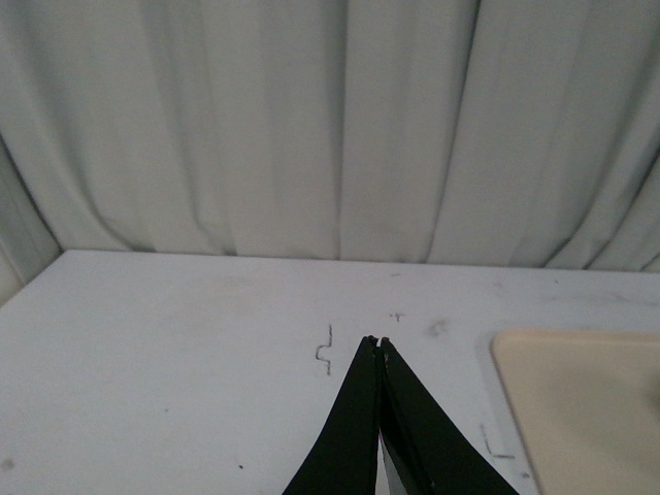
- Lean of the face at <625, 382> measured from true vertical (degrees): 88 deg
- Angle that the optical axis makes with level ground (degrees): 32 deg
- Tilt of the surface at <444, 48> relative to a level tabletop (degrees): 85 deg
